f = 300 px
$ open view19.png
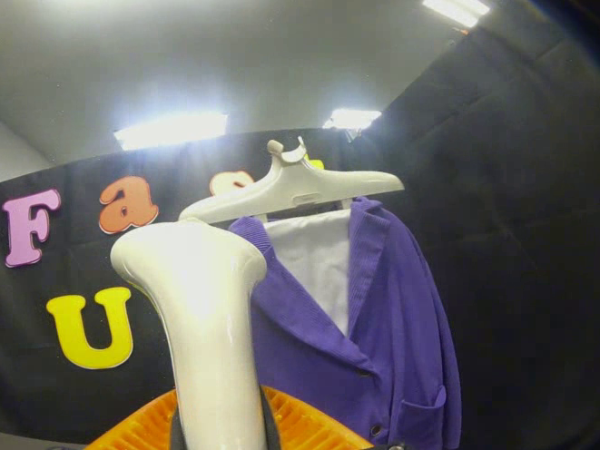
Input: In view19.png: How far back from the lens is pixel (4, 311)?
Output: around 57.7 cm
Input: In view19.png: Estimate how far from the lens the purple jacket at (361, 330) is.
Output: around 40.2 cm
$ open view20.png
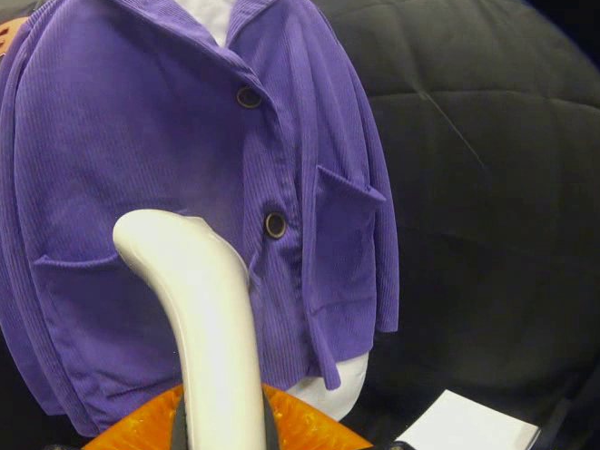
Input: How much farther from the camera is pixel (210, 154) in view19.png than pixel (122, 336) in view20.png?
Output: 94.7 cm
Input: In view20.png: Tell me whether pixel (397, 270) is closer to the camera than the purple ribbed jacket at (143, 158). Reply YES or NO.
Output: NO
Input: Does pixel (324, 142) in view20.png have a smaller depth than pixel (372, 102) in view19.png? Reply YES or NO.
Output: YES
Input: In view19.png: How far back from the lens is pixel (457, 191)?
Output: around 83.0 cm
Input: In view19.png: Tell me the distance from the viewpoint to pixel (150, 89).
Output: around 193.4 cm
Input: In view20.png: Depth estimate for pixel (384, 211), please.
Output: around 34.6 cm
